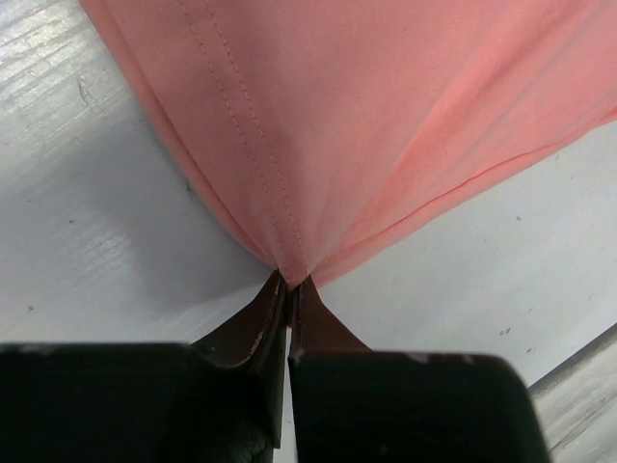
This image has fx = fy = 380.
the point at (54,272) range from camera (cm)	12
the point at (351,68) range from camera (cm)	13
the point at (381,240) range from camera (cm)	17
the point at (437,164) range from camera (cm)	16
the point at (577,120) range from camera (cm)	17
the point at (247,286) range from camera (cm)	15
